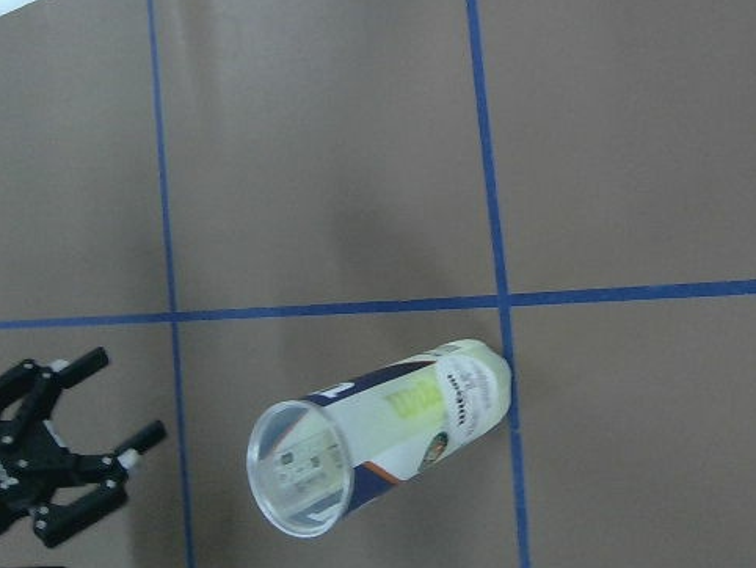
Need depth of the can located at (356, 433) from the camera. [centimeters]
The distance from the camera to the can located at (356, 433) is 41.3cm.
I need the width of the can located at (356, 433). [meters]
Measured across, the can located at (356, 433) comes to 0.070m.
